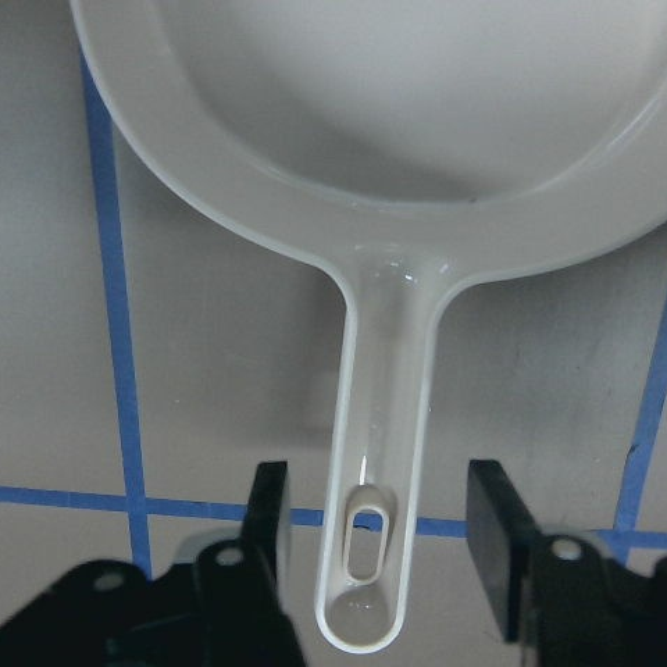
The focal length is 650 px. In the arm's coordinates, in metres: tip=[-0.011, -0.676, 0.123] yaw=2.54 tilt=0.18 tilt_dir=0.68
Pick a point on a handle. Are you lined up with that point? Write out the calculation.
Handle: at (396, 299)
Spot straight below the gripper: (382, 397)
Gap right in the image ≈ 0.004 m
Gap up in the image ≈ 0.028 m
Image right, in the arm's axes = (cos(yaw), sin(yaw)) = (cos(2.54), sin(2.54)) = (-0.824, 0.566)
Image up, in the arm's axes = (-sin(yaw), cos(yaw)) = (-0.566, -0.824)
Move = gap right · image right + gap up · image up = 0.004 · (-0.824, 0.566) + 0.028 · (-0.566, -0.824) = (-0.019, -0.021) m
Goal = tip + move = (-0.011, -0.676) + (-0.019, -0.021) = (-0.030, -0.697) m
Distance to move = √((-0.019)² + (-0.021)²) = 0.028 m
Lined up (within 0.02 m)? 0.028 ≥ 0.02, so no
